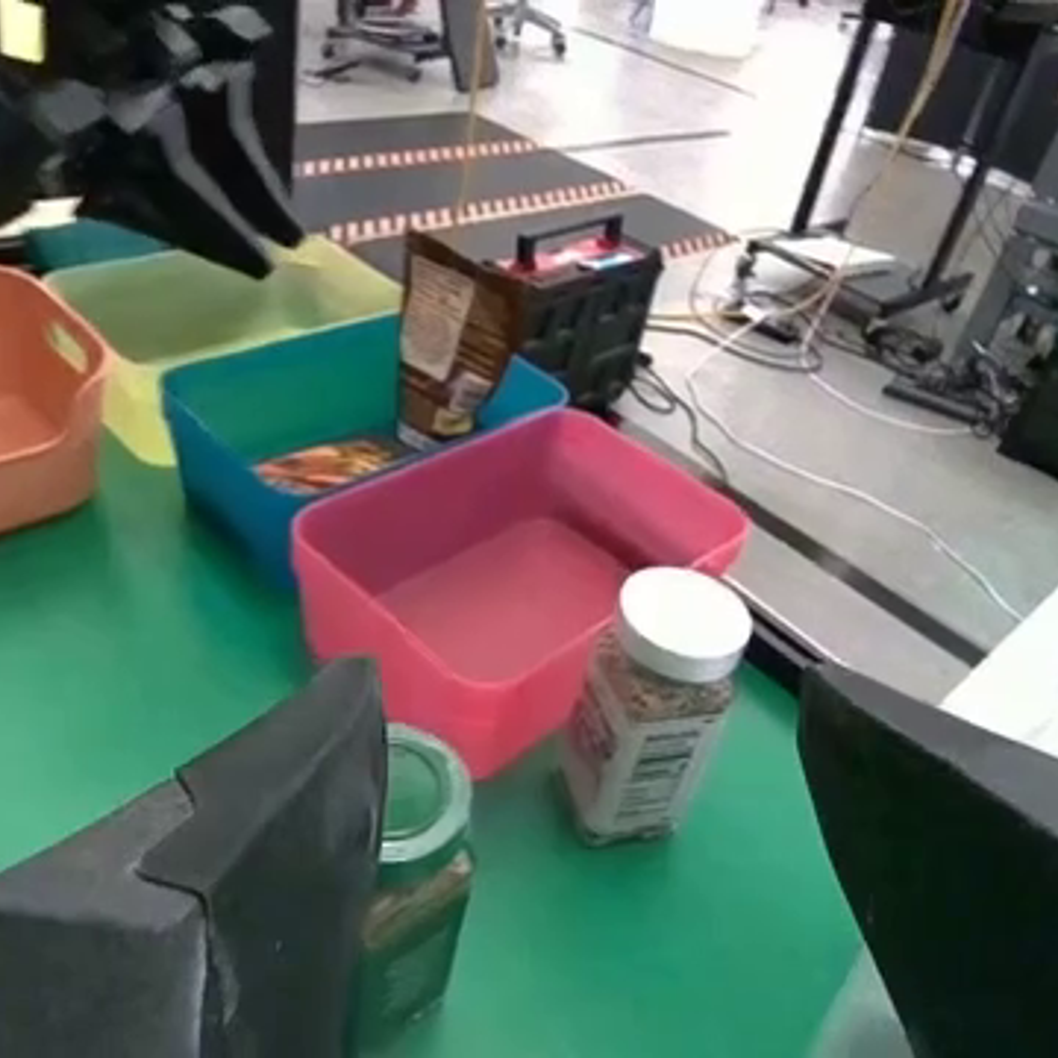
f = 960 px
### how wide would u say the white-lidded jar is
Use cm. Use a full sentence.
To fit around the white-lidded jar, the fingers should spread 5 cm.

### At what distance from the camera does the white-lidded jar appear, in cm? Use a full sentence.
Looking through the camera, the white-lidded jar is about 33 cm away.

